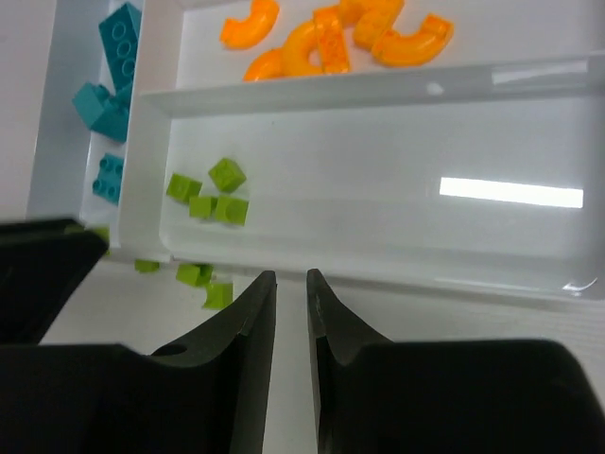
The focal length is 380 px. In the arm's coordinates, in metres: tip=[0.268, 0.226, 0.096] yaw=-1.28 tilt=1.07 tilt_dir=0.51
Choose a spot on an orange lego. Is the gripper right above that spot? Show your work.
Orange lego: at (395, 49)
Spot straight below the gripper: (342, 280)
Error right in the picture ≈ 0.039 m
Error up in the picture ≈ 0.125 m
Picture right, in the arm's axes = (cos(yaw), sin(yaw)) = (cos(-1.28), sin(-1.28)) = (0.287, -0.958)
Picture up, in the arm's axes = (-sin(yaw), cos(yaw)) = (0.958, 0.287)
Move = error right · picture right + error up · picture up = 0.039 · (0.287, -0.958) + 0.125 · (0.958, 0.287) = (0.131, -0.001) m
Goal = tip + move = (0.268, 0.226) + (0.131, -0.001) = (0.399, 0.225) m
Length of the move = √(0.131² + (-0.001)²) = 0.131 m
Lined up (within 0.02 m)? 0.131 ≥ 0.02, so no
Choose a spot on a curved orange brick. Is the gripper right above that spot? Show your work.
Curved orange brick: at (301, 43)
Spot straight below the gripper: (342, 280)
Error right in the picture ≈ -0.015 m
Error up in the picture ≈ 0.140 m
Picture right, in the arm's axes = (cos(yaw), sin(yaw)) = (cos(-1.28), sin(-1.28)) = (0.287, -0.958)
Picture up, in the arm's axes = (-sin(yaw), cos(yaw)) = (0.958, 0.287)
Move = error right · picture right + error up · picture up = -0.015 · (0.287, -0.958) + 0.140 · (0.958, 0.287) = (0.130, 0.055) m
Goal = tip + move = (0.268, 0.226) + (0.130, 0.055) = (0.398, 0.281) m
Length of the move = √(0.130² + 0.055²) = 0.141 m
Lined up (within 0.02 m)? 0.141 ≥ 0.02, so no
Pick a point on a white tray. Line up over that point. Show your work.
White tray: at (355, 161)
Spot straight below the gripper: (342, 280)
Error right in the picture ≈ 0.011 m
Error up in the picture ≈ 0.068 m
Picture right, in the arm's axes = (cos(yaw), sin(yaw)) = (cos(-1.28), sin(-1.28)) = (0.287, -0.958)
Picture up, in the arm's axes = (-sin(yaw), cos(yaw)) = (0.958, 0.287)
Move = error right · picture right + error up · picture up = 0.011 · (0.287, -0.958) + 0.068 · (0.958, 0.287) = (0.068, 0.009) m
Goal = tip + move = (0.268, 0.226) + (0.068, 0.009) = (0.336, 0.235) m
Length of the move = √(0.068² + 0.009²) = 0.069 m
Lined up before the move (within 0.02 m)? 0.069 ≥ 0.02, so no
